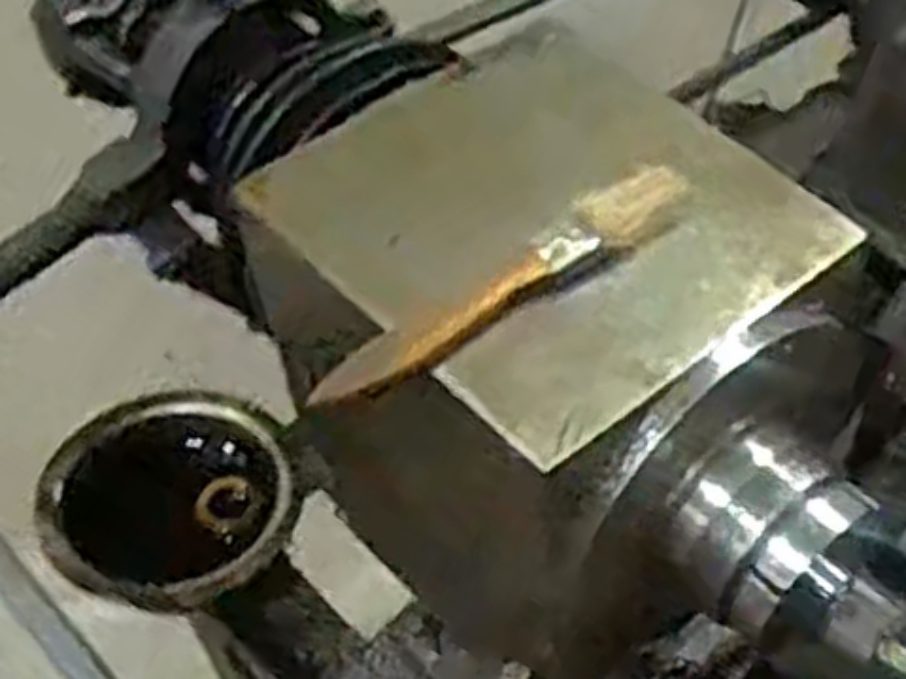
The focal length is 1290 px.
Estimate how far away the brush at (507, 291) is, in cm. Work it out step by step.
Edges: (306, 401), (685, 177)
True span parallel to the image plane ≈ 14.7 cm
Apparent span = √((685 - 306)² + (401 - 177)²) = 440 px
Depth = focal length · true span / apparent span = 1290 · 14.7 / 440 = 43.1 cm
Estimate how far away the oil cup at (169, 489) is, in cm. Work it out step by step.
Edges: (34, 499), (305, 499)
True span parallel to the image plane ≈ 14.7 cm
Apparent span = 305 - 34 = 271 px
Depth = focal length · true span / apparent span = 1290 · 14.7 / 271 = 70.0 cm
